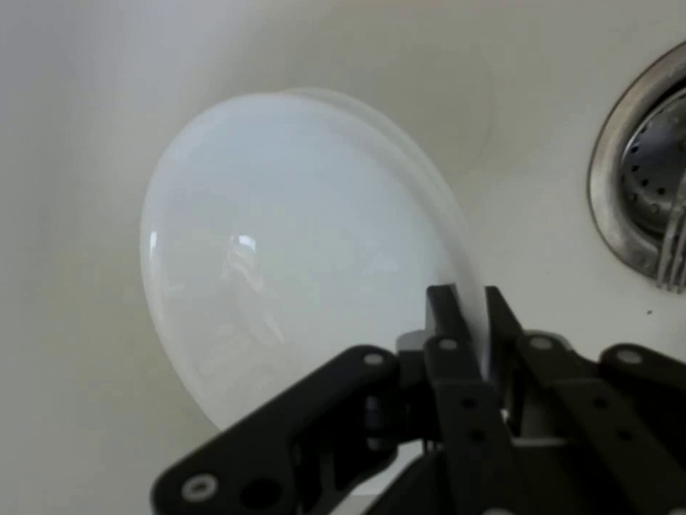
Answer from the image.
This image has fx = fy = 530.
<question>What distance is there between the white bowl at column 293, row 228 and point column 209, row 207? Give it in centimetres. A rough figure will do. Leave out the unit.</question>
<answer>3</answer>
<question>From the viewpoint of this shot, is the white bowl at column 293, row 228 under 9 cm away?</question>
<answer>no</answer>
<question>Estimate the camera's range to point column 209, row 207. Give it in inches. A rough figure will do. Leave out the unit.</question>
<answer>8</answer>
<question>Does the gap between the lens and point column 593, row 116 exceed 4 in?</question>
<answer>yes</answer>
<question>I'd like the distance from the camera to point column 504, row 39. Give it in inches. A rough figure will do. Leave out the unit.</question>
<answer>8</answer>
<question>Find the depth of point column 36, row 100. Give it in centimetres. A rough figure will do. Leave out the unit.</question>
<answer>23</answer>
